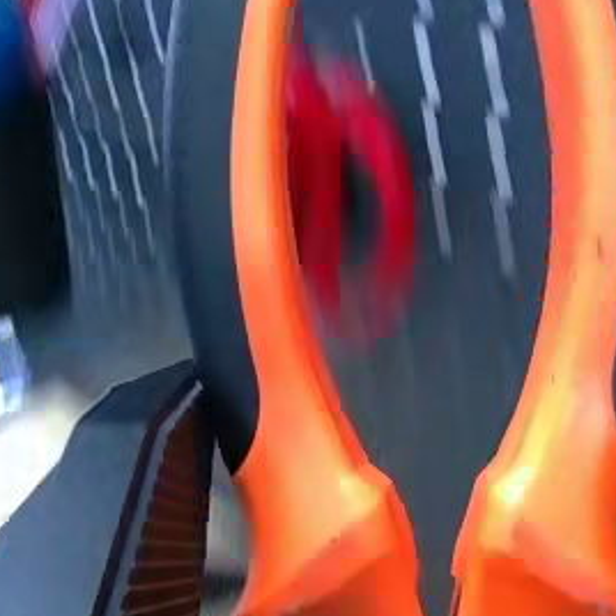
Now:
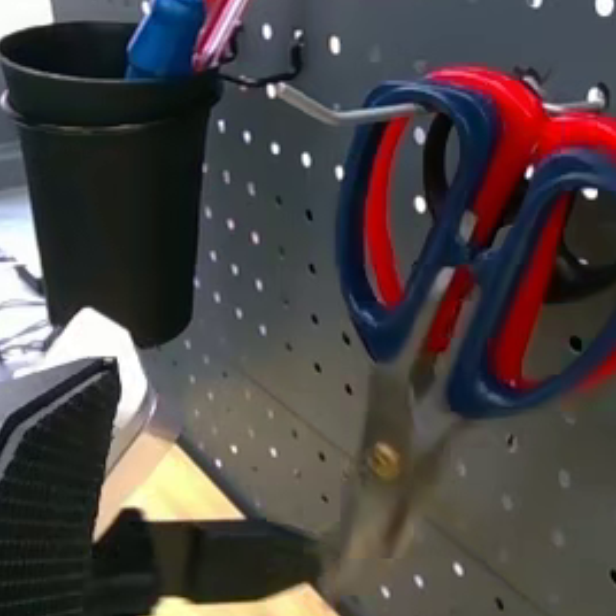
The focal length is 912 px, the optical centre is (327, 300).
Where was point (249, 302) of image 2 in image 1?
[122, 268]
